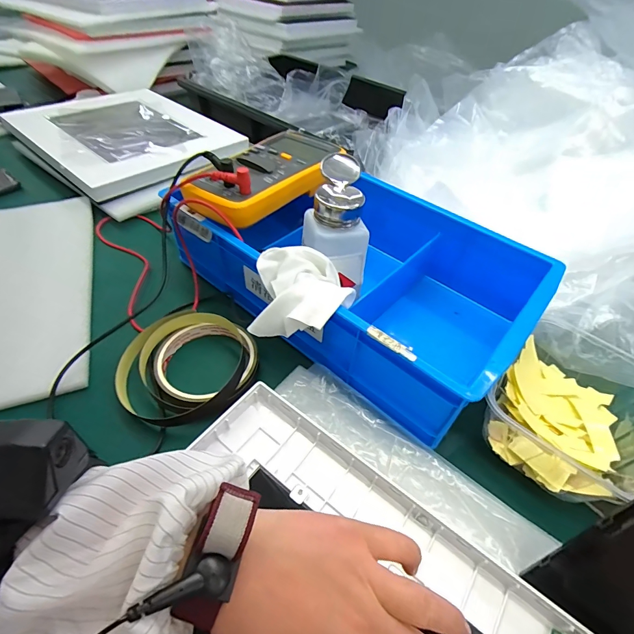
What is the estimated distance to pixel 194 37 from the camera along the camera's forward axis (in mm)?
678

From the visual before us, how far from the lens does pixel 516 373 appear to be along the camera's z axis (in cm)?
32.4

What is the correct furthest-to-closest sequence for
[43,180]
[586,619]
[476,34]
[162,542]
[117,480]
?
1. [476,34]
2. [43,180]
3. [586,619]
4. [117,480]
5. [162,542]

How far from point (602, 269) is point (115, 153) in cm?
63.3

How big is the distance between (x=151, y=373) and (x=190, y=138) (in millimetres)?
422

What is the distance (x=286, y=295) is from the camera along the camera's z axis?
27.5cm

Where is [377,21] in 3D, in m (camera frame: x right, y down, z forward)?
(0.172, -0.847, 1.043)

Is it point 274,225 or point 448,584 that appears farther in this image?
point 274,225

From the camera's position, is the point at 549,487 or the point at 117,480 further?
the point at 549,487

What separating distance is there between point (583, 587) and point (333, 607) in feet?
0.46

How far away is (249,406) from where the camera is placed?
0.959 ft

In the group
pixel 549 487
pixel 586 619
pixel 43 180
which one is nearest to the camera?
pixel 586 619

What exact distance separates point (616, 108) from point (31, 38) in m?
1.01

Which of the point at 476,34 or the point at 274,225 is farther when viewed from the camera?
the point at 476,34

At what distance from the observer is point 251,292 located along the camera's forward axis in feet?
1.18

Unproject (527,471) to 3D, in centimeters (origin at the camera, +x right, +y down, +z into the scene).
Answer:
(15.7, 11.5, 27.0)

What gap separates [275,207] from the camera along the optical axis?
354 mm

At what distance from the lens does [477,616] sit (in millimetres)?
211

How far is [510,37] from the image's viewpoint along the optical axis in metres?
1.01

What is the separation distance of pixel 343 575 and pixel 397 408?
13.9cm

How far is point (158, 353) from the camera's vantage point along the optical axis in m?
0.32

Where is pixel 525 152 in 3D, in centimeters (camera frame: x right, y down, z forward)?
(30.2, -23.9, 52.7)

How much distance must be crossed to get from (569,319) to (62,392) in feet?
1.56
